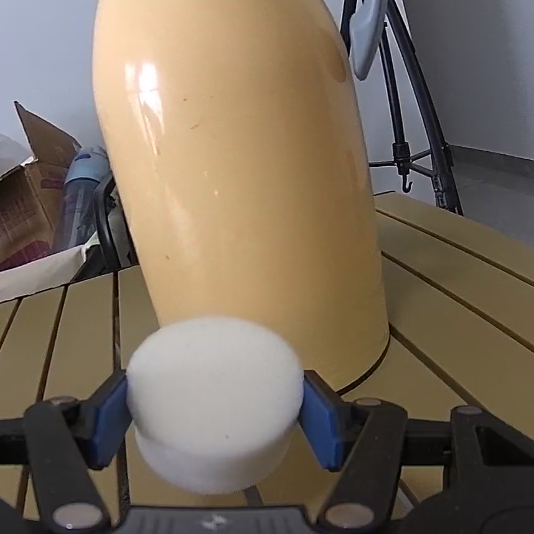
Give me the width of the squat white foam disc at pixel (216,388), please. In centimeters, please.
It measures about 4.5cm.
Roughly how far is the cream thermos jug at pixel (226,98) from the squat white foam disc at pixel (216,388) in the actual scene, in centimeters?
Best guess: 12.3cm.
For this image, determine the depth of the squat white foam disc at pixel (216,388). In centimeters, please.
The squat white foam disc at pixel (216,388) sits about 11.9cm away.
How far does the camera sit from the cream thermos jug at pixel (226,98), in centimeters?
Approximately 18.5cm.
